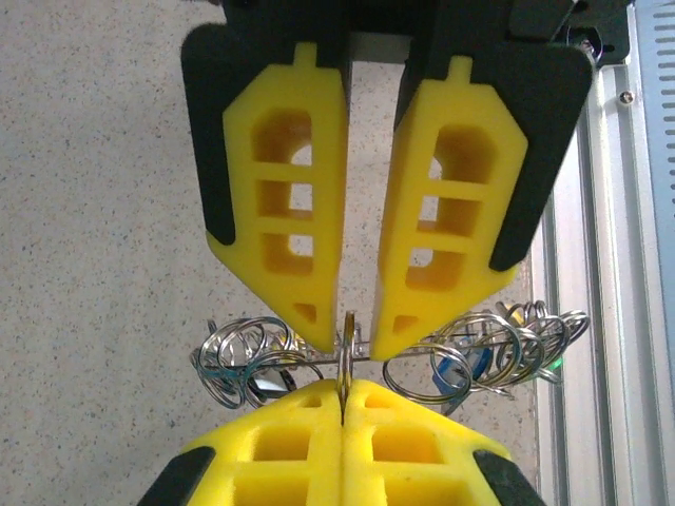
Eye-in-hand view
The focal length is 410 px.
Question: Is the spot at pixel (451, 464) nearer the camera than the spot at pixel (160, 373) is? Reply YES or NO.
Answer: YES

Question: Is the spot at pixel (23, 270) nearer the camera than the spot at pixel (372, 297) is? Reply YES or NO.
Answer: NO

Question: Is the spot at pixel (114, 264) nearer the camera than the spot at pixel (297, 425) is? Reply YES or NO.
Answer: NO

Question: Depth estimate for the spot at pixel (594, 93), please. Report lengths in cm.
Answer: Around 32.4 cm

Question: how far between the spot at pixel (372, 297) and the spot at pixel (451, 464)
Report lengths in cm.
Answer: Around 26.6 cm

